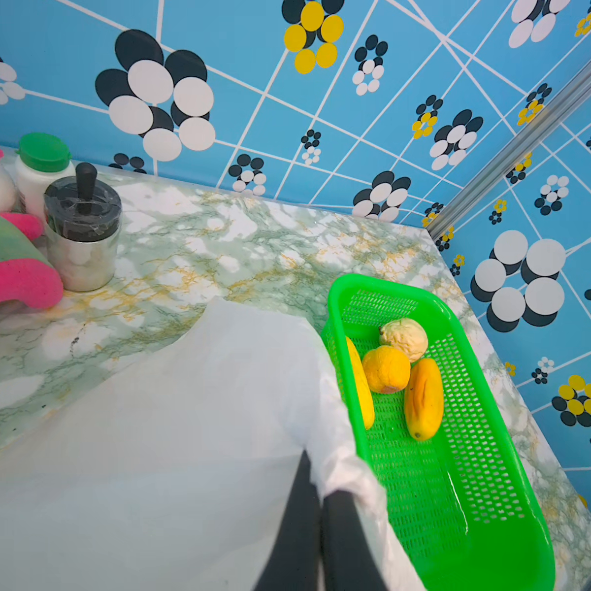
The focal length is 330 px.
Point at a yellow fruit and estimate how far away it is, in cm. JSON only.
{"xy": [423, 403], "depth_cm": 49.1}
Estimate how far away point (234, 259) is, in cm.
51.7
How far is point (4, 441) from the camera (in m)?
0.283
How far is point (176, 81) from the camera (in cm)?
45.8
